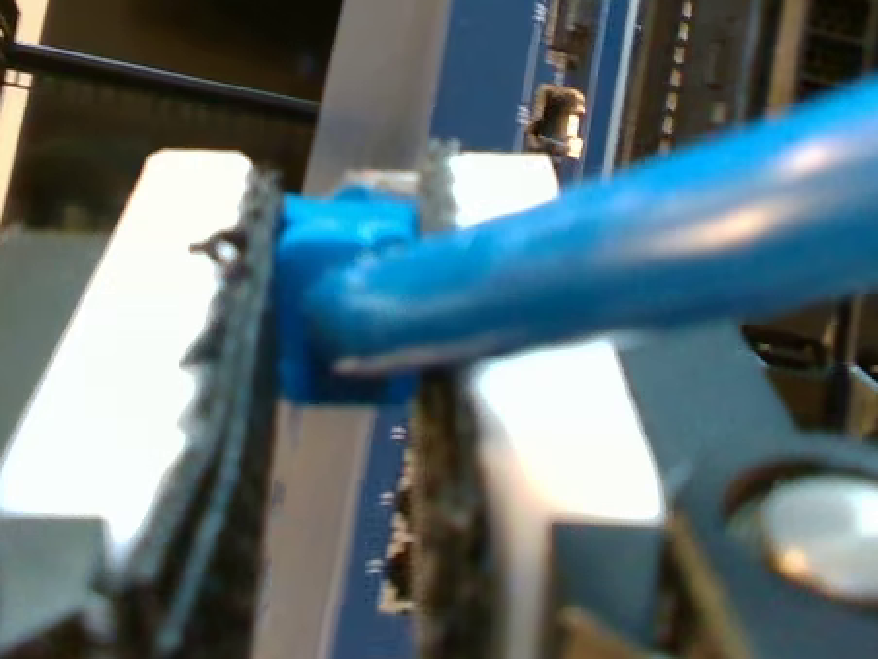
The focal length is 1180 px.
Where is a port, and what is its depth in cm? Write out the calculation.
Location: (556, 131)
Edge pixels: (553, 153), (564, 88)
Size in the image = √((564 - 553)² + (153 - 88)²) = 66 px
Actual size ≈ 1.5 cm
Depth = focal length × actual size / size in the image = 1180 × 1.5 / 66 = 26.8 cm
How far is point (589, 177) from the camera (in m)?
0.28
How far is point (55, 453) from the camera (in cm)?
6.8
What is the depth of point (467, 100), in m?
0.27
